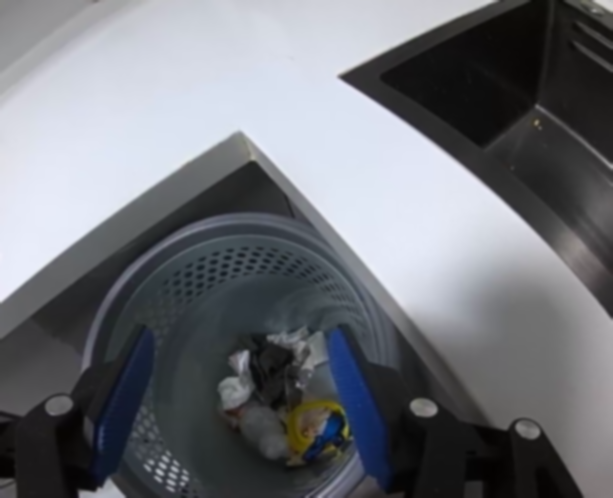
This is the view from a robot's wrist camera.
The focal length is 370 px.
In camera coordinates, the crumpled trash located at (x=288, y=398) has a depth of 43.1 centimetres.
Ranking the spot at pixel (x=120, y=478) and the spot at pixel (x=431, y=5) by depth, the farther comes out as the spot at pixel (x=431, y=5).
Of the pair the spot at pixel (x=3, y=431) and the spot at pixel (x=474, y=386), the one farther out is the spot at pixel (x=474, y=386).
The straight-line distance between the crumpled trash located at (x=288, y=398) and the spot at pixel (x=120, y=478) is 23.8 centimetres.
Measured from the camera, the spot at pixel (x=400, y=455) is 7.1 centimetres away.
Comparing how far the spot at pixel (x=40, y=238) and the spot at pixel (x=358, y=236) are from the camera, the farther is the spot at pixel (x=40, y=238).
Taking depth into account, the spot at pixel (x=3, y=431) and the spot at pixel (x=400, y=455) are 9.1 centimetres apart.
